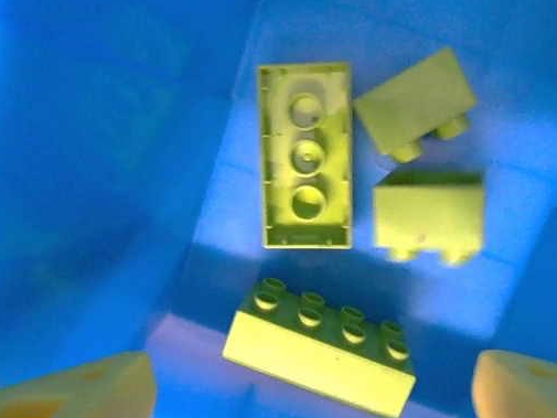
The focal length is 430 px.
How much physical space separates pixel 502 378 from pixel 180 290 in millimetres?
131

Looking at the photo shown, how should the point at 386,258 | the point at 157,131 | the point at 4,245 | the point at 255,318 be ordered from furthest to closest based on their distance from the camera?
the point at 386,258 → the point at 255,318 → the point at 157,131 → the point at 4,245

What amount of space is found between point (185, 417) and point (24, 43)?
0.381 ft

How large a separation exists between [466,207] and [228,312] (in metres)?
0.102

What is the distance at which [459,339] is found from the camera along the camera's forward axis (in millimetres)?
167

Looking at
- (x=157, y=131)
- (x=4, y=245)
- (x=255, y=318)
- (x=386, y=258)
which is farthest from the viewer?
(x=386, y=258)

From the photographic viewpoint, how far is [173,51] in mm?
111

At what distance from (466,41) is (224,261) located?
123mm

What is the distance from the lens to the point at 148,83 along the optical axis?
105 millimetres

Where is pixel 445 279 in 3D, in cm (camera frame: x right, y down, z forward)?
(6.5, 2.7, 16.3)

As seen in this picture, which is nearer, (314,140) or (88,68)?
(88,68)

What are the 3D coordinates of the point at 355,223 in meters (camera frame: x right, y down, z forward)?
(0.030, 0.006, 0.165)

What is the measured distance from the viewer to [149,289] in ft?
0.493

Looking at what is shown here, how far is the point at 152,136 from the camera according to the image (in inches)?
4.53

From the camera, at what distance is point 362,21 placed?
15.2 centimetres

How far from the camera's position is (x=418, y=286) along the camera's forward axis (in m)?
0.165

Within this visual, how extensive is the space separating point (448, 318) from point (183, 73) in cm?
13.1

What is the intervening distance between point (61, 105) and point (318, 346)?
10.4 cm

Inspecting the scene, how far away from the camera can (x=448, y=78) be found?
124mm

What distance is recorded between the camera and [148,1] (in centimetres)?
9.3

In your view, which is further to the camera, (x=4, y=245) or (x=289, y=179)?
(x=289, y=179)

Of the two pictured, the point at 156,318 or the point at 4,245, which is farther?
the point at 156,318

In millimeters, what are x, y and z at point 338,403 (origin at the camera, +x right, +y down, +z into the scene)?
(22, 72, 158)
